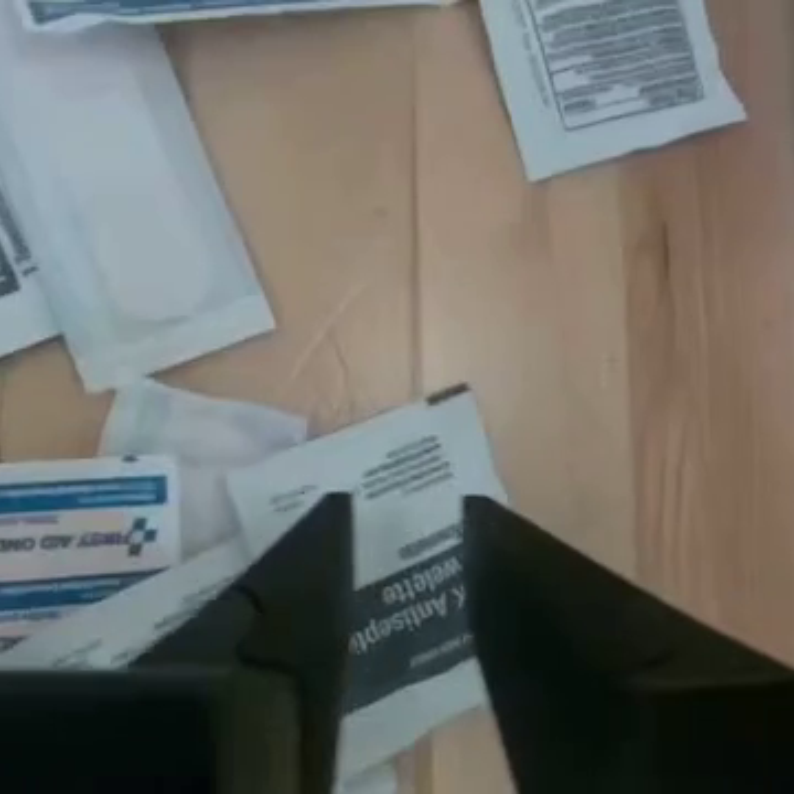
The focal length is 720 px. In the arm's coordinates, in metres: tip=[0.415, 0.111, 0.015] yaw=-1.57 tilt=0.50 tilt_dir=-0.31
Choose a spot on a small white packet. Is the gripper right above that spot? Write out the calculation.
Small white packet: at (616, 89)
Where the gripper would land: (375, 513)
Offset right in the picture ≈ 0.055 m
Offset up in the picture ≈ 0.091 m
Picture right, in the arm's axes = (cos(yaw), sin(yaw)) = (cos(-1.57), sin(-1.57)) = (0.001, -1.000)
Picture up, in the arm's axes = (-sin(yaw), cos(yaw)) = (1.000, 0.001)
Move = offset right × picture right + offset up × picture up = 0.055 × (0.001, -1.000) + 0.091 × (1.000, 0.001) = (0.091, -0.055) m
New position = tip + move = (0.415, 0.111) + (0.091, -0.055) = (0.506, 0.056) m
Length of the move = √(0.091² + (-0.055)²) = 0.106 m
Lined up (within 0.02 m)? 0.106 ≥ 0.02, so no
